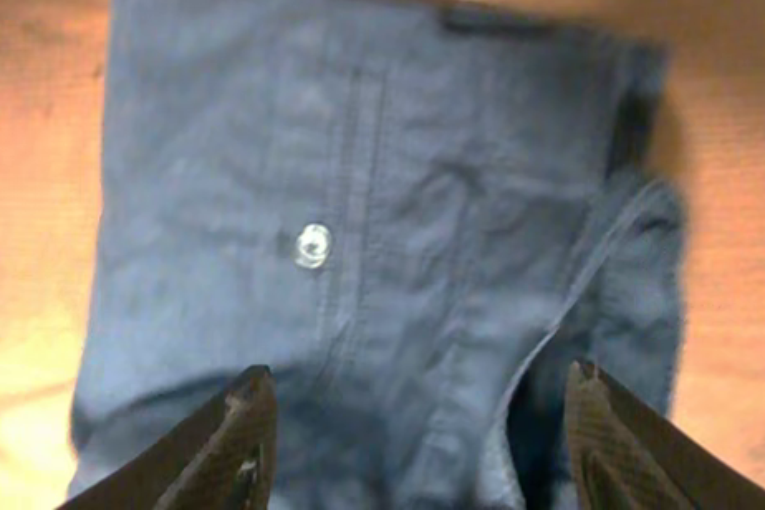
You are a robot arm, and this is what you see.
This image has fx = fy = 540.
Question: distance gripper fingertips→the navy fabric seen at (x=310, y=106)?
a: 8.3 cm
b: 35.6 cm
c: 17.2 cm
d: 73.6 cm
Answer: c: 17.2 cm

